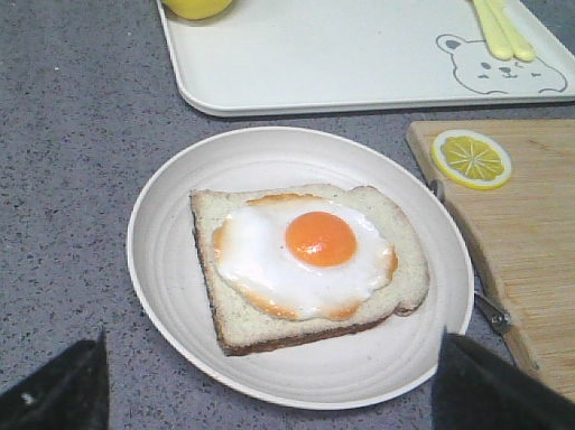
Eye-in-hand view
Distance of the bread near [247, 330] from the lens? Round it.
0.28 metres
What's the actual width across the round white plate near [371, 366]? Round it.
0.20 metres
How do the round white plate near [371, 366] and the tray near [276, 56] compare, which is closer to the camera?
the round white plate
